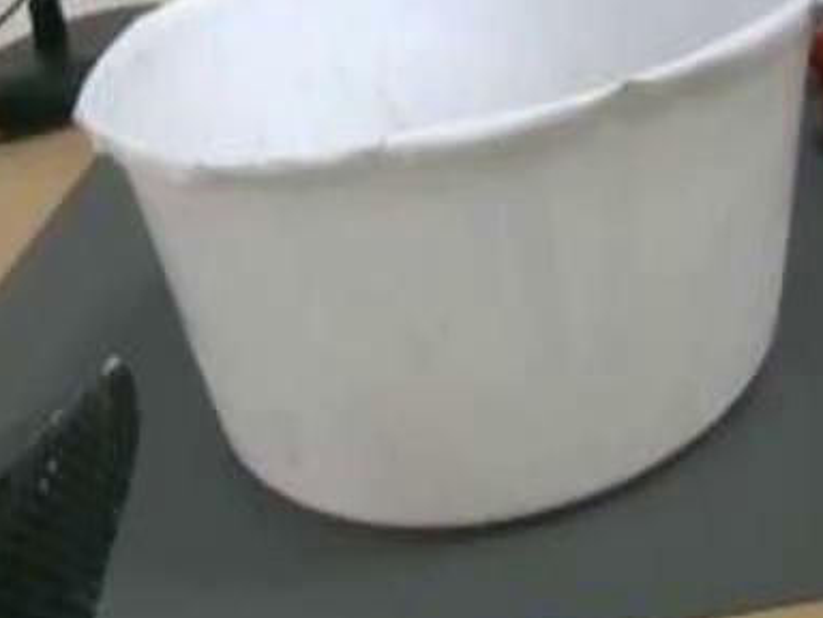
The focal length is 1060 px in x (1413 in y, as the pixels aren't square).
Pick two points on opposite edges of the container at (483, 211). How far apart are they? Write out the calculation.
Physical span ≈ 16.9 cm
Edge pixels: (171, 290), (797, 133)
Apparent span = √((797 - 171)² + (290 - 133)²) = 645 px
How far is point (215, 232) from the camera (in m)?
0.255
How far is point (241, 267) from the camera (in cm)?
25.7
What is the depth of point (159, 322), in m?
0.405
